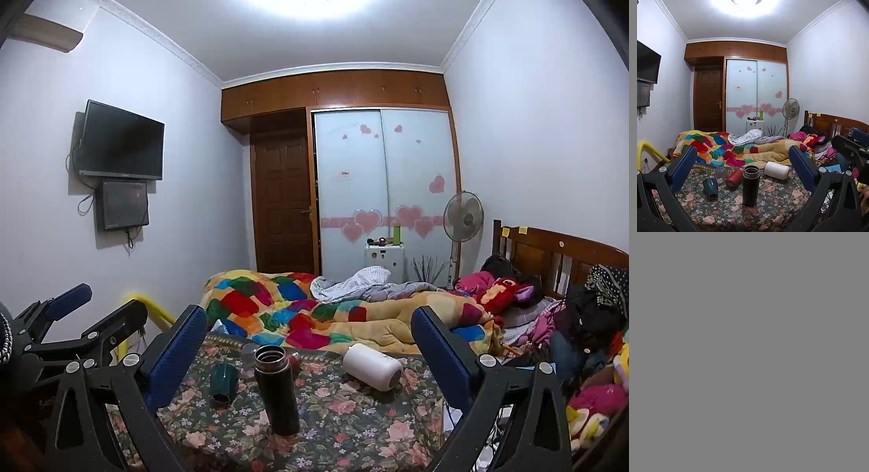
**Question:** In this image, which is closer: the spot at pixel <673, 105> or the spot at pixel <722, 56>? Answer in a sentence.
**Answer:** Between the spot at pixel <673, 105> and the spot at pixel <722, 56>, the lens is nearest to the spot at pixel <673, 105>.

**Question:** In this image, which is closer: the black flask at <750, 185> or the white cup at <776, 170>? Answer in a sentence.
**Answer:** Between the black flask at <750, 185> and the white cup at <776, 170>, the lens is nearest to the black flask.

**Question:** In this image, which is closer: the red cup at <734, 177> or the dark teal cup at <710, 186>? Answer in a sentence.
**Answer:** Between the red cup at <734, 177> and the dark teal cup at <710, 186>, the lens is nearest to the dark teal cup.

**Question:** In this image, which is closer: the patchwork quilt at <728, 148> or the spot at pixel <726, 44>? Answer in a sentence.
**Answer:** Between the patchwork quilt at <728, 148> and the spot at pixel <726, 44>, the lens is nearest to the patchwork quilt at <728, 148>.

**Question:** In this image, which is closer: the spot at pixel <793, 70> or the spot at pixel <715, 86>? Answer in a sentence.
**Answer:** Between the spot at pixel <793, 70> and the spot at pixel <715, 86>, the lens is nearest to the spot at pixel <793, 70>.

